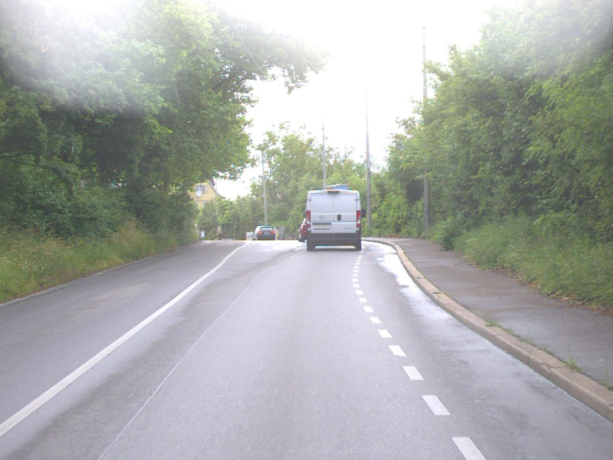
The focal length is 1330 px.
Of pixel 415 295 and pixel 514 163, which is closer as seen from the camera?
pixel 415 295

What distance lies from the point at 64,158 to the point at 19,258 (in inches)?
332

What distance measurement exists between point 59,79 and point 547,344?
18925mm

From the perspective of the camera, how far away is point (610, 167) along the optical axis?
20.9 metres

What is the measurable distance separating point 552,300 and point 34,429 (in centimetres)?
1200

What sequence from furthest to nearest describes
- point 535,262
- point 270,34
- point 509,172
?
1. point 270,34
2. point 509,172
3. point 535,262

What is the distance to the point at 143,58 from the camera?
140ft

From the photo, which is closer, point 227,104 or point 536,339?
point 536,339

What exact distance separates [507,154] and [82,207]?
45.1 ft

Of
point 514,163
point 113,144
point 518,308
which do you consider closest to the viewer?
point 518,308

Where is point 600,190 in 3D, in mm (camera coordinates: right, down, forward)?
(5175, -679, 23247)

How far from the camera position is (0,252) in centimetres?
2802

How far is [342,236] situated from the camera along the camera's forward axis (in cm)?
4774

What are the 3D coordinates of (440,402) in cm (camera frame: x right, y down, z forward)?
(107, 137, 1057)

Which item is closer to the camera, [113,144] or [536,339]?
[536,339]

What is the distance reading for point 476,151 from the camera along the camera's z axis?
1421 inches

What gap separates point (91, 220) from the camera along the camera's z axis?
38.6 metres

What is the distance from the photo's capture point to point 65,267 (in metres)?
32.1

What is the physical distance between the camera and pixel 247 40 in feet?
209

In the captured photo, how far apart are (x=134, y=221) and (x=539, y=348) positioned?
3798 cm

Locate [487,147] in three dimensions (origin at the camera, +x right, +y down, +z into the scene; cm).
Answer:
(464, -212, 3400)

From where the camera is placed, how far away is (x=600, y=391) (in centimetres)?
1045

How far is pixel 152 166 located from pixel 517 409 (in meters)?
44.9
